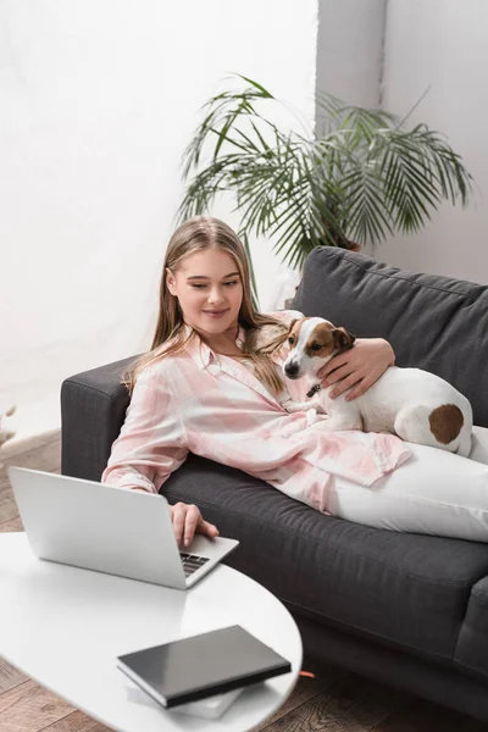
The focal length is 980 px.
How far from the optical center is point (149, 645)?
4.40 feet

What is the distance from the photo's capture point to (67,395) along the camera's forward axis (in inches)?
89.3

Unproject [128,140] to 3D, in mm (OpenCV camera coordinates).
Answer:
(-428, -835, 3633)

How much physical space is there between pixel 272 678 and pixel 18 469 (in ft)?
1.69

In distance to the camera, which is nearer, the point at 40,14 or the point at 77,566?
the point at 77,566

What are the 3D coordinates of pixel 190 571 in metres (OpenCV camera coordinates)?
(-0.08, 0.32, 1.52)

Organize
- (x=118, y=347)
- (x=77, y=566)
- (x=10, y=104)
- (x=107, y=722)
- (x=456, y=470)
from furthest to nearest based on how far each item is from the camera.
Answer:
(x=118, y=347) > (x=10, y=104) > (x=456, y=470) > (x=77, y=566) > (x=107, y=722)

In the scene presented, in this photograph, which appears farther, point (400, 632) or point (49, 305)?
point (49, 305)

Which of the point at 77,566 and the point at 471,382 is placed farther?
the point at 471,382

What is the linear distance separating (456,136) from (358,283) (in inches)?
67.4

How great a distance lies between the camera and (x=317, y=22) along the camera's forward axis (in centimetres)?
365

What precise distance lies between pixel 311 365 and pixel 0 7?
181cm

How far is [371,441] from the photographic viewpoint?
199cm

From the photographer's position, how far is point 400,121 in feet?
13.1

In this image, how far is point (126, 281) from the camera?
3.76 m

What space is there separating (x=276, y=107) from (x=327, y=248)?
57.8 inches

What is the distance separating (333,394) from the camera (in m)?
2.07

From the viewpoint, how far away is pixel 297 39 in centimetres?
371

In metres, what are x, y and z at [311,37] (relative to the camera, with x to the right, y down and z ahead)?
(0.25, -1.23, 3.68)

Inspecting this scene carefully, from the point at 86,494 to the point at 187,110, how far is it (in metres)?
2.64

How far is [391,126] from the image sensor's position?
4.07 meters

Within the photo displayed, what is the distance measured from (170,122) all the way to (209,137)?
0.19 meters

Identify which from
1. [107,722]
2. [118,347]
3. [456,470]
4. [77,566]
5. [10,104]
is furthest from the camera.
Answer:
[118,347]
